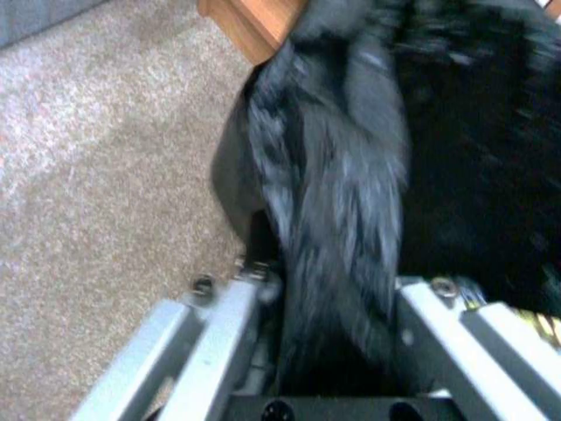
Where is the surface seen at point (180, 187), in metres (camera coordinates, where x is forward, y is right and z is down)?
(0.369, -0.129, -0.020)

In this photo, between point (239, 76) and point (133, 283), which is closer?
point (133, 283)

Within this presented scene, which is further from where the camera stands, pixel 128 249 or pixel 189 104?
pixel 189 104

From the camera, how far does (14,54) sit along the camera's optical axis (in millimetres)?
345

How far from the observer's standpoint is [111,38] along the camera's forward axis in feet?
1.342

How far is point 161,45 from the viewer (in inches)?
17.41

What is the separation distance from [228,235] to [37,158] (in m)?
0.222

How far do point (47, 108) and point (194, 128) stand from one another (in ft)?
0.560

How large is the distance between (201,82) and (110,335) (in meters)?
0.297

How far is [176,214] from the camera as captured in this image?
35.4 centimetres

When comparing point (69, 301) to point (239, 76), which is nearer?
point (69, 301)

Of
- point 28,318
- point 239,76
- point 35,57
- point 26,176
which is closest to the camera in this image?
point 28,318

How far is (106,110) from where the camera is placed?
367 mm

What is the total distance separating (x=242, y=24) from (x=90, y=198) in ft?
1.034

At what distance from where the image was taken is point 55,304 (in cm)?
27.3

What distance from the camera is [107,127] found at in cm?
36.0

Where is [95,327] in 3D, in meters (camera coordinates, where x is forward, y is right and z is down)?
(0.279, -0.182, 0.088)

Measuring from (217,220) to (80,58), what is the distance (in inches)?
9.67

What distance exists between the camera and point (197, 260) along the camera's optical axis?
34.3cm

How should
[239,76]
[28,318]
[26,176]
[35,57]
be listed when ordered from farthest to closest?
[239,76], [35,57], [26,176], [28,318]

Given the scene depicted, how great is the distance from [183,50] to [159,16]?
0.200 ft

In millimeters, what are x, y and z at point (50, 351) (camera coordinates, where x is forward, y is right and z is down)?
(259, -211, 98)

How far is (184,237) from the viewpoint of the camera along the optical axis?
347 millimetres
